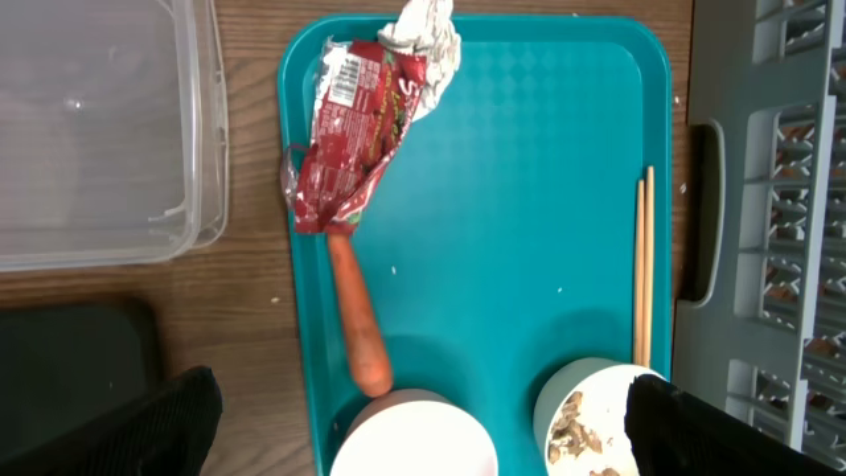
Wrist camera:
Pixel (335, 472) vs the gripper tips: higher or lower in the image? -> lower
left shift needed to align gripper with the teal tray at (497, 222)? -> no
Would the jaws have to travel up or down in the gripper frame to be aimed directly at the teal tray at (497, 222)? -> down
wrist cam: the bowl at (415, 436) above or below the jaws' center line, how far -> down by 18.5 cm
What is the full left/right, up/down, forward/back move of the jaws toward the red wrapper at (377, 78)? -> left by 3.0 cm, up by 4.3 cm and forward by 22.7 cm
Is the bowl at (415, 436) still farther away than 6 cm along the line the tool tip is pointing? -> yes
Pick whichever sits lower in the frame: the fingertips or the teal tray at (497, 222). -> the fingertips
